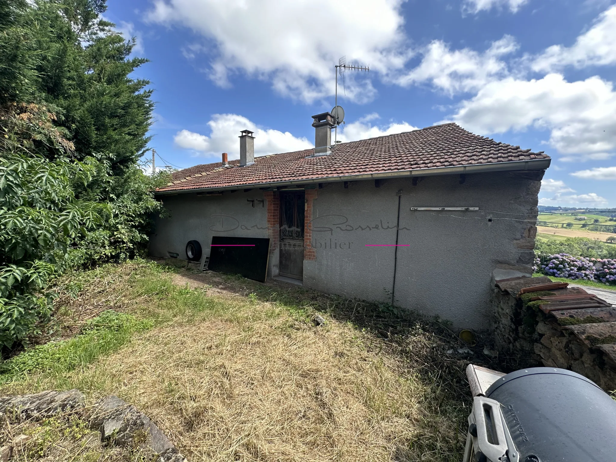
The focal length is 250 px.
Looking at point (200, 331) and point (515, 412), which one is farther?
point (200, 331)

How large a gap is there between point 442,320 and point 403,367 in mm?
1640

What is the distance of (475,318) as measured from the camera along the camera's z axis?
13.8 feet

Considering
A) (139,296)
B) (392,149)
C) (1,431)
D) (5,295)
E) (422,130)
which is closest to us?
(1,431)

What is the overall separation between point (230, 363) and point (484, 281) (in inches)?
161

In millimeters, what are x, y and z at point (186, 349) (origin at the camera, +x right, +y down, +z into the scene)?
(-1673, 1636, 3443)

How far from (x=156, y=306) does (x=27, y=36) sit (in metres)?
5.52

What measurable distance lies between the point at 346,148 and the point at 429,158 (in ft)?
13.6

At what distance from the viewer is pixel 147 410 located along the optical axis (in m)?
2.44

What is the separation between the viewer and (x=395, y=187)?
490 cm

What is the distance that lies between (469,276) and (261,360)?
142 inches

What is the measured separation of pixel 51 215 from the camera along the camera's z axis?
303cm

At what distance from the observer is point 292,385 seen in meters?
2.89

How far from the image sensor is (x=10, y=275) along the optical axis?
271 cm

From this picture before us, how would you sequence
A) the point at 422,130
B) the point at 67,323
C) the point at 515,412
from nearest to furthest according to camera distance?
the point at 515,412 < the point at 67,323 < the point at 422,130

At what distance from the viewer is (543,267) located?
9359 millimetres

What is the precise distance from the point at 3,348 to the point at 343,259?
5.40 m

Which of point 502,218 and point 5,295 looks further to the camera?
point 502,218

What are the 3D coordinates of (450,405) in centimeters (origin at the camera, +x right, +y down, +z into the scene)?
(153, 188, 270)

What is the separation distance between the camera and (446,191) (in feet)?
14.5

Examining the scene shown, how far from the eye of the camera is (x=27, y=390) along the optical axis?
2639mm

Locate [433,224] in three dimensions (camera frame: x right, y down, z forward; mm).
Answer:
(2273, -117, 4531)
